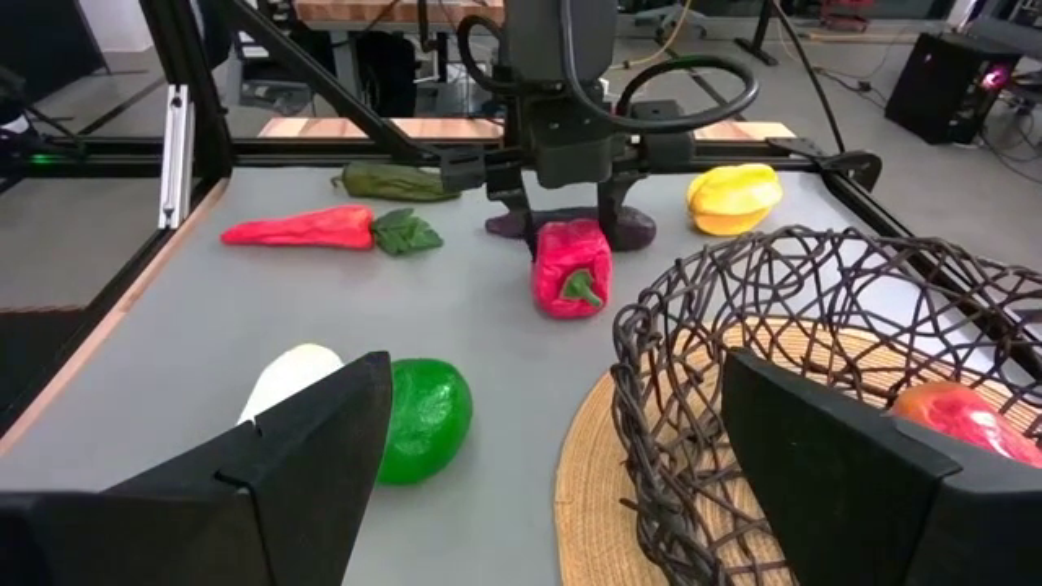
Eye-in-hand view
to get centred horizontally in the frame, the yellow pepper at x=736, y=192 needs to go left.
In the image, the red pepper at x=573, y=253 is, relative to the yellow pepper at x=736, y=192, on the left.
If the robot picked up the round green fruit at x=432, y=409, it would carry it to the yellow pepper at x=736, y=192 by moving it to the right in the frame.
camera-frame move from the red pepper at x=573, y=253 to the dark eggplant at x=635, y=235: 0.07 metres to the right, 0.02 metres up and 0.10 metres forward
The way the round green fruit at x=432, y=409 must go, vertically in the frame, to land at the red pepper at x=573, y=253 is up.
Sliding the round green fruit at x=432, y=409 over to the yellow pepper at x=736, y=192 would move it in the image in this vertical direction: up.
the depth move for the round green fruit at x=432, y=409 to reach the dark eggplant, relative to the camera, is farther
